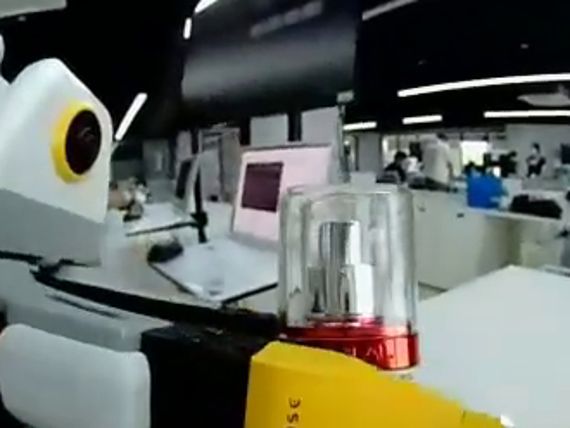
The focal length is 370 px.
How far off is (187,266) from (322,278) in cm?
72.5

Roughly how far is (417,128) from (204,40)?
15.739ft

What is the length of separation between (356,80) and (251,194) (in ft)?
1.49

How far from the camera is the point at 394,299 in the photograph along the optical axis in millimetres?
89

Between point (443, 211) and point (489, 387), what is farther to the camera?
point (443, 211)

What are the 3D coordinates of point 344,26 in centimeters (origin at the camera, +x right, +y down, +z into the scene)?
(8.6, -31.9, 55.7)

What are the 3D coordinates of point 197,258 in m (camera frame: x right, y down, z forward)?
(-0.204, 0.098, 0.832)

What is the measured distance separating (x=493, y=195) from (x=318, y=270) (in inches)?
112.71

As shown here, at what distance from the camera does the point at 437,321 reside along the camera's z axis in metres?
0.71

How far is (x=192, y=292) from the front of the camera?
2.077 ft

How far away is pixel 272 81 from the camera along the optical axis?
690 mm

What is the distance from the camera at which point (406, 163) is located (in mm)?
4882

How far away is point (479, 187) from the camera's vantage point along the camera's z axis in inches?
101.31

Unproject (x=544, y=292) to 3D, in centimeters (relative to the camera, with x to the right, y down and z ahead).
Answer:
(68.4, 20.1, 78.0)

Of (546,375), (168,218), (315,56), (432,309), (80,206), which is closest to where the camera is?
(80,206)

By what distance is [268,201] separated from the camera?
0.86 meters

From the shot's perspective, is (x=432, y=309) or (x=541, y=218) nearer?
(x=432, y=309)

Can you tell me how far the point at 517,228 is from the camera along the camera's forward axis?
7.957ft

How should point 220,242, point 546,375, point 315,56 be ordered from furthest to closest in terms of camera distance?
point 220,242 → point 315,56 → point 546,375

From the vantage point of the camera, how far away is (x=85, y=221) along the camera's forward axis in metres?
0.13

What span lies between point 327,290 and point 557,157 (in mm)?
5611

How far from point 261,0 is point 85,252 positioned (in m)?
0.75

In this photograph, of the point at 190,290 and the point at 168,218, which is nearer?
the point at 190,290
